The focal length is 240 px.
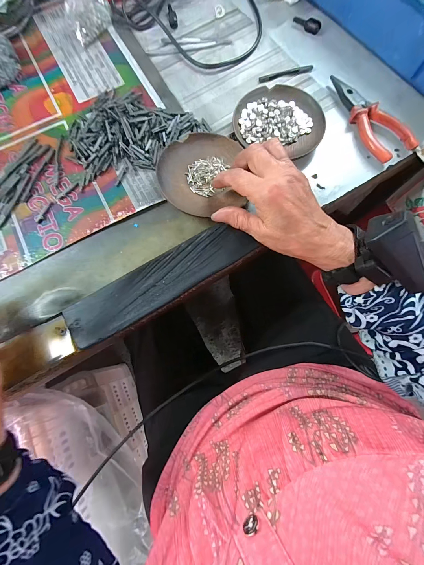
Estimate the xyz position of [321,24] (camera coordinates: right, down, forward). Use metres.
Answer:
(0.165, -0.388, 0.362)

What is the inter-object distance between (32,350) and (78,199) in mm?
182

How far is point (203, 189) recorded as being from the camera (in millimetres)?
288

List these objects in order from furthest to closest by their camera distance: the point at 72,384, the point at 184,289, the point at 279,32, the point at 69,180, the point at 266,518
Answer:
the point at 72,384, the point at 279,32, the point at 69,180, the point at 184,289, the point at 266,518

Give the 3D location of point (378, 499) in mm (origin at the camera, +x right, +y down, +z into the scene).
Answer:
(102, 133, 149)

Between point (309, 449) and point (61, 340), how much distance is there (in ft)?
0.84

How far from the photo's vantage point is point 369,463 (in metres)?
0.17

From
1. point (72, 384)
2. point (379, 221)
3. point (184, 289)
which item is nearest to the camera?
point (379, 221)

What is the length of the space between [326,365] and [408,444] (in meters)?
0.18

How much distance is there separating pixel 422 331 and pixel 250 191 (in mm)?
212

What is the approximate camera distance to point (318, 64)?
348mm

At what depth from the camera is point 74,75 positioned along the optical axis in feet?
1.15

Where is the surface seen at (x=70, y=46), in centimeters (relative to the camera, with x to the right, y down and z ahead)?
(-21.3, -35.7, 36.6)

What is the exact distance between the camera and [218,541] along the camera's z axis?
17.9cm

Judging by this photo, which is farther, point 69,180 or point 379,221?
point 69,180

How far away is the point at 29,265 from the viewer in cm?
27.6

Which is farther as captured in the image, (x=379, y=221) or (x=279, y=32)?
(x=279, y=32)

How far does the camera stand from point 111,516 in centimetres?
41.5

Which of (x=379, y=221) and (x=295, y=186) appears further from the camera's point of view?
(x=295, y=186)

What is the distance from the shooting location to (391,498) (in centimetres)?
14.6

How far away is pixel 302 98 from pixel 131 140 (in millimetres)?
229

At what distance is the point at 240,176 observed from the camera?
9.09 inches

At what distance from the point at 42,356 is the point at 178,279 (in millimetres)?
162
